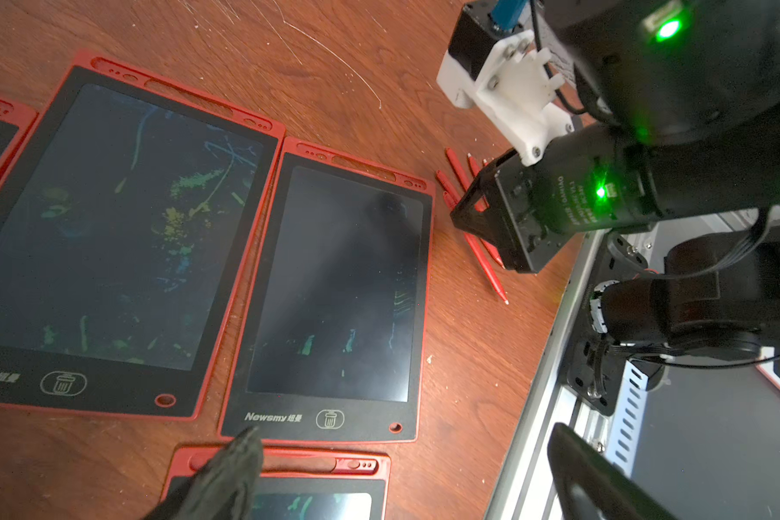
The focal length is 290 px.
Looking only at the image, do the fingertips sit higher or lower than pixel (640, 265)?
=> lower
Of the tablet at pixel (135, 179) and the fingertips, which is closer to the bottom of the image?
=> the fingertips
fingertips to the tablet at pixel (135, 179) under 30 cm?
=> yes
